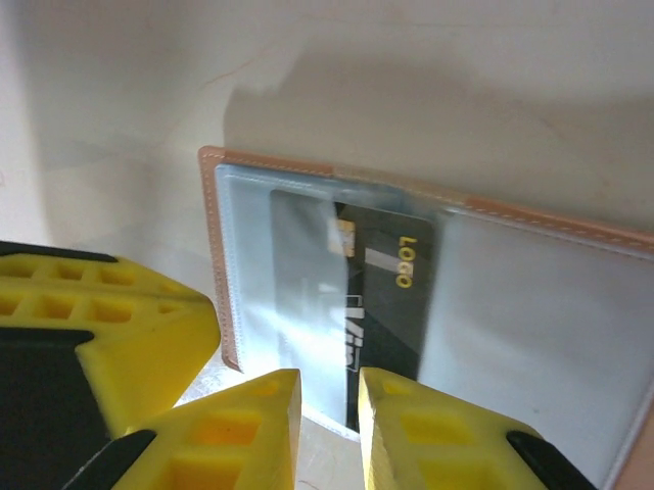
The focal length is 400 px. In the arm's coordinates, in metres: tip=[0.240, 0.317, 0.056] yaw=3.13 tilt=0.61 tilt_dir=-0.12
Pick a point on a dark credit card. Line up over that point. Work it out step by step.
Dark credit card: pixel (393, 306)
Spot straight below the gripper: (393, 324)
Offset right in the picture: about -0.001 m
Offset up in the picture: about 0.005 m
Picture right, in the arm's axes = (cos(yaw), sin(yaw)) = (cos(3.13), sin(3.13)) = (-1.000, 0.012)
Picture up, in the arm's axes = (-sin(yaw), cos(yaw)) = (-0.012, -1.000)
Move = offset right * picture right + offset up * picture up = -0.001 * (-1.000, 0.012) + 0.005 * (-0.012, -1.000) = (0.001, -0.005) m
Goal = tip + move = (0.240, 0.317) + (0.001, -0.005) = (0.241, 0.312) m
Distance to move = sqrt(0.001^2 + (-0.005)^2) = 0.005 m
Lined up to begin with (within 0.02 m)? 0.005 < 0.02, so yes
